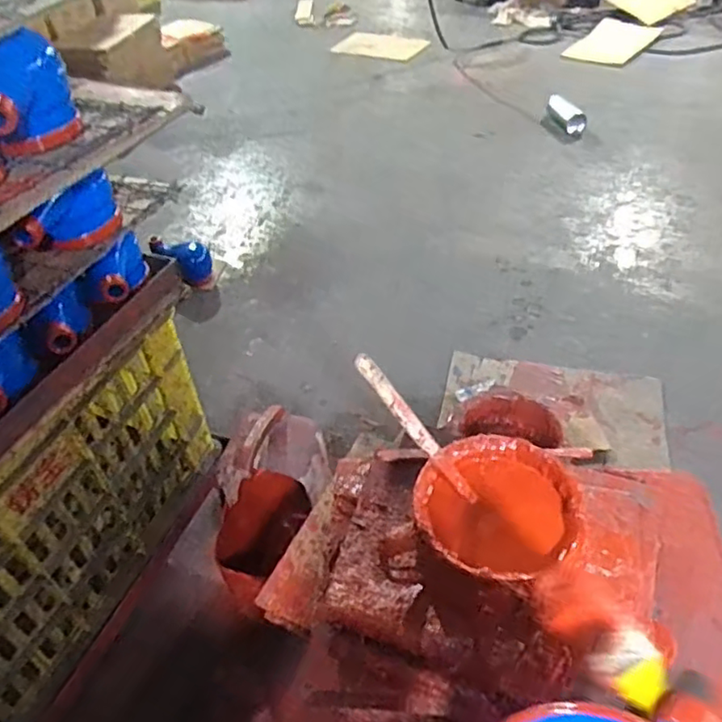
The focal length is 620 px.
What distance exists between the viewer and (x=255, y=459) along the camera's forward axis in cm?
80.9

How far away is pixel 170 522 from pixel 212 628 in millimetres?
190

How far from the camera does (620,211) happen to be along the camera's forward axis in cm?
190.1

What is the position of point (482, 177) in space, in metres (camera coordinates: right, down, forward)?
(0.441, -0.666, 2.256)

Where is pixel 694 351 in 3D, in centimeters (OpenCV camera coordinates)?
(71.7, -2.0, 133.6)

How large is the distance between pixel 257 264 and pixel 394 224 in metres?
0.51

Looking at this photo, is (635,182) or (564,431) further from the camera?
(635,182)

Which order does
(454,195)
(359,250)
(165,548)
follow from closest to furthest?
(165,548), (359,250), (454,195)

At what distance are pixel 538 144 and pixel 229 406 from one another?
1715mm

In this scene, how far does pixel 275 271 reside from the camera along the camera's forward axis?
2.06 meters

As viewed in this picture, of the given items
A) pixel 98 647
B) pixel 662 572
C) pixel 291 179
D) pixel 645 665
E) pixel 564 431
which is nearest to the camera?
pixel 645 665

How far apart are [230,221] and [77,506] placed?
203.7cm

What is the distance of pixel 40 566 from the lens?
69.8 cm

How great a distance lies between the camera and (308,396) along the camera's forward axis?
1.39 metres

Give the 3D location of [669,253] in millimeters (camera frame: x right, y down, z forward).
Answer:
(832, -288, 1676)

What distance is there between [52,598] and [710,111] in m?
2.73

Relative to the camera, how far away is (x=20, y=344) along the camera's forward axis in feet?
2.06

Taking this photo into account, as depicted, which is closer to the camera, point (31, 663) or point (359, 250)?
point (31, 663)

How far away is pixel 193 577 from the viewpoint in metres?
1.04

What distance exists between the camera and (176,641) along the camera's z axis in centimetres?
101.5

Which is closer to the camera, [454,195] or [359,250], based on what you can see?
[359,250]

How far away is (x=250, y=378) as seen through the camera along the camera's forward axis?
57.83 inches

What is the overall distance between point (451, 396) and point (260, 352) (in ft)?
1.74
